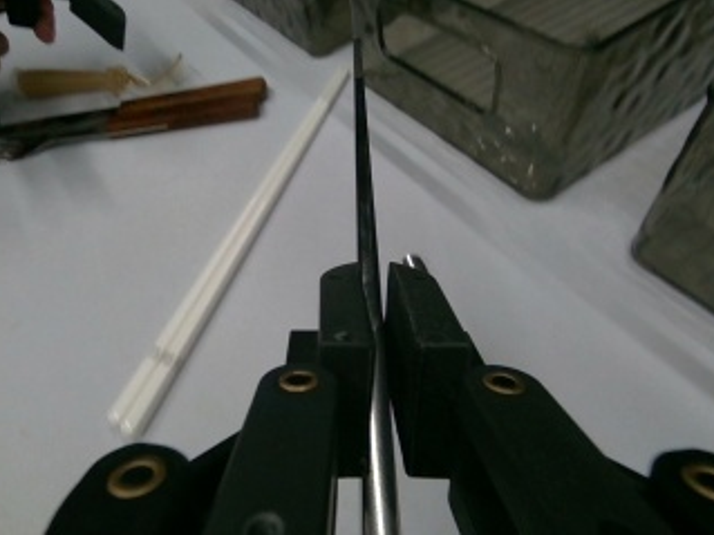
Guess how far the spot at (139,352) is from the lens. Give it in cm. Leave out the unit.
20.3
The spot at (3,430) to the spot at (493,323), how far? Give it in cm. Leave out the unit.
20.2
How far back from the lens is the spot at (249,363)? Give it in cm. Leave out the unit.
19.5
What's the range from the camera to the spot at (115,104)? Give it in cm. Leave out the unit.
32.3
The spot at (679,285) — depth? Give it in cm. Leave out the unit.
19.7
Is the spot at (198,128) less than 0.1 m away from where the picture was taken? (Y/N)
N.
